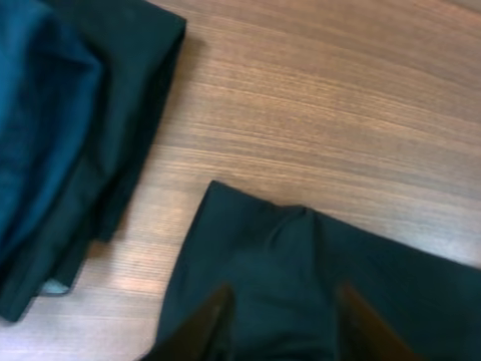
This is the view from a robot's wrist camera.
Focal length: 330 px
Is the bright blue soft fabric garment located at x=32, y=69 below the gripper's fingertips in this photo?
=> No.
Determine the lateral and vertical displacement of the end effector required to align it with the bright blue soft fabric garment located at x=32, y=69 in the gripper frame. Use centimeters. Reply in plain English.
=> 15.9 centimeters left and 4.6 centimeters up, then it's aligned.
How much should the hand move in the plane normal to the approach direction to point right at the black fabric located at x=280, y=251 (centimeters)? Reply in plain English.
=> The alignment correction needed for the black fabric located at x=280, y=251 in the gripper's frame is 0.5 centimeters left and 12.6 centimeters down.
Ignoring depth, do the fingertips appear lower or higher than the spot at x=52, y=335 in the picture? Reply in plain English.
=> The fingertips are higher in the picture.
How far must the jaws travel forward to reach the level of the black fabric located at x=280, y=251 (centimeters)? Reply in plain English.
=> Roughly 18.1 centimeters.
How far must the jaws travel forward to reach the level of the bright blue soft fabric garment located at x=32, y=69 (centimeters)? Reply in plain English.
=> 14.1 centimeters ahead.
